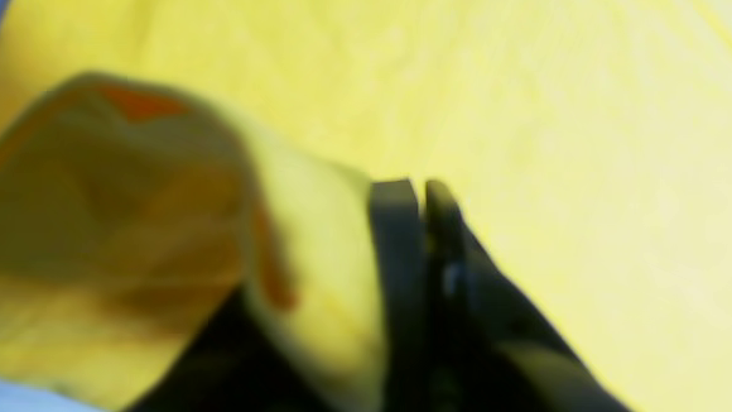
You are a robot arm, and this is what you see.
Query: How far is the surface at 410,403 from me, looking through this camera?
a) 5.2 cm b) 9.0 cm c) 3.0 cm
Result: b
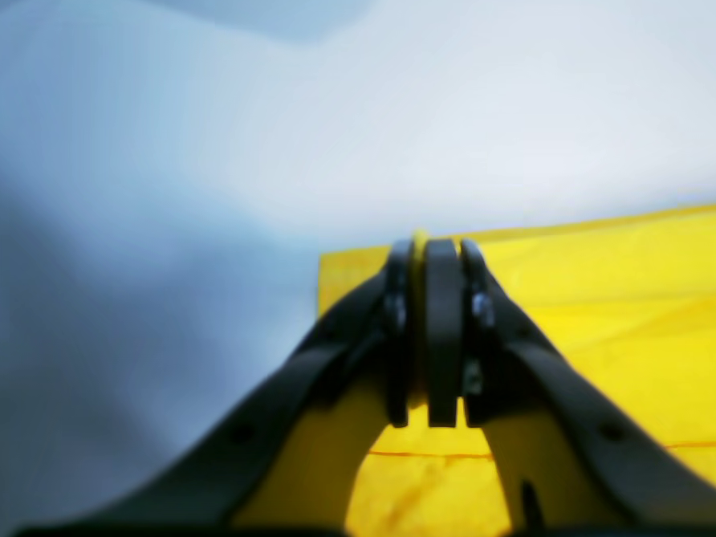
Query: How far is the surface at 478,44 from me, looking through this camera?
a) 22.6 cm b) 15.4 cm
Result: a
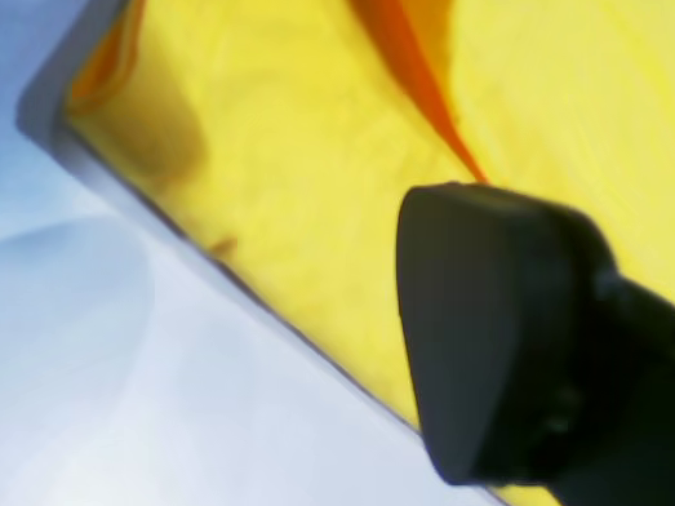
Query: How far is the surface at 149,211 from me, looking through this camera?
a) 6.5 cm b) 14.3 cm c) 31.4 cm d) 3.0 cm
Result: b
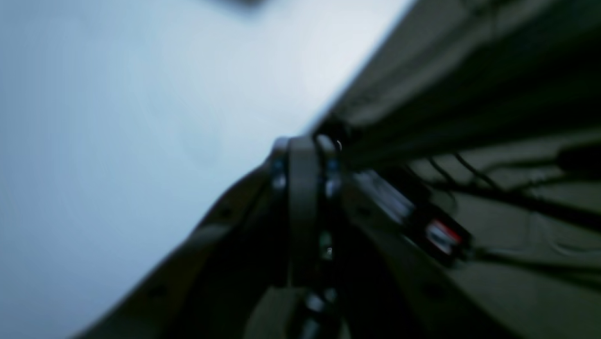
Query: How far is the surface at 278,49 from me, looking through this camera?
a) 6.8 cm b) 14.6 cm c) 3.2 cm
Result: b
